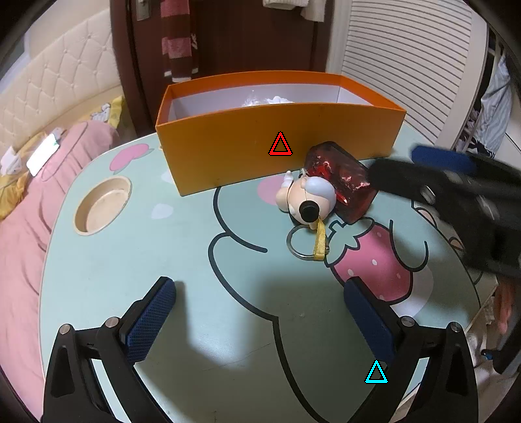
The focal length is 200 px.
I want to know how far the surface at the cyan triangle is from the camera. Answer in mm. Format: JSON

{"value_mm": 78}

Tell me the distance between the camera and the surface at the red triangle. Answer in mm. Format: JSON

{"value_mm": 148}

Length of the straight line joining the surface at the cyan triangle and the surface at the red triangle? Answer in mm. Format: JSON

{"value_mm": 171}

